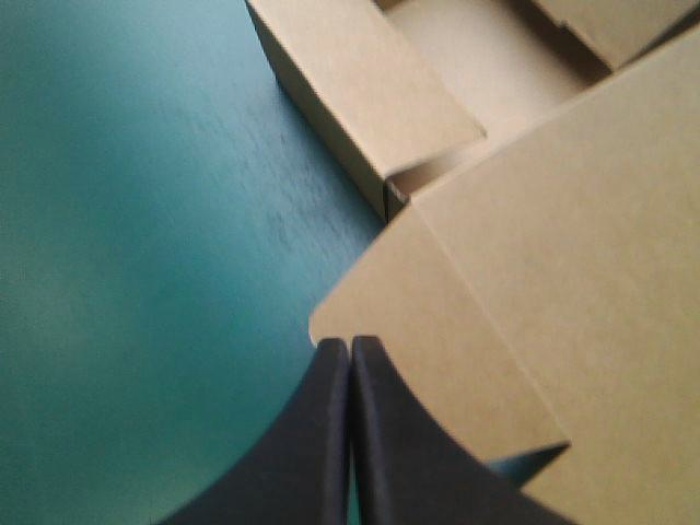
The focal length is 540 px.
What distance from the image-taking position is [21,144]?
483 mm

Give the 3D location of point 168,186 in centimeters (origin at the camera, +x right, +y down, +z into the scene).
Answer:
(-14.9, -4.2, 45.9)

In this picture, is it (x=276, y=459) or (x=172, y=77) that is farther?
(x=172, y=77)

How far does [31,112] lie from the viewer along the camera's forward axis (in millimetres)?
493

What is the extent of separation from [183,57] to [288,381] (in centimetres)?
30.9

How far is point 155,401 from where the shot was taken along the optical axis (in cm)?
40.4

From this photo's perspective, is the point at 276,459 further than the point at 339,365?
No

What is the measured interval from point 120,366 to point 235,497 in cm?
39.1

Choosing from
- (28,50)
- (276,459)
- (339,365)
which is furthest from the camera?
(28,50)

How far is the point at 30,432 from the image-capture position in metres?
0.40

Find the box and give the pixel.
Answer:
(569,253)

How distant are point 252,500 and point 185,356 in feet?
1.22

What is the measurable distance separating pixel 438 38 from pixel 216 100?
0.663 ft

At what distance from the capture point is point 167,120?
0.48 metres

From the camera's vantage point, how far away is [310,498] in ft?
0.21

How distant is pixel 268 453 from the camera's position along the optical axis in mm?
74

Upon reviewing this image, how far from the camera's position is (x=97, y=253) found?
1.458 ft

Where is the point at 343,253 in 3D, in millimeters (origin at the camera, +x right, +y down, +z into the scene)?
(-1, 14, 427)
